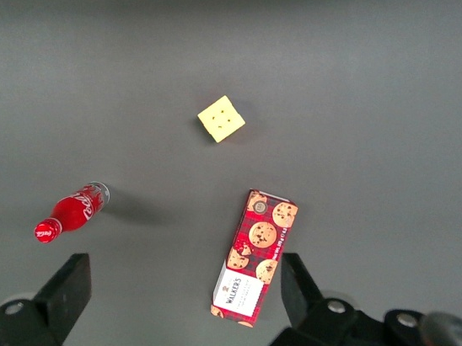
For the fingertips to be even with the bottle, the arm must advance 315 millimetres.
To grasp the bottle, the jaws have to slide left.
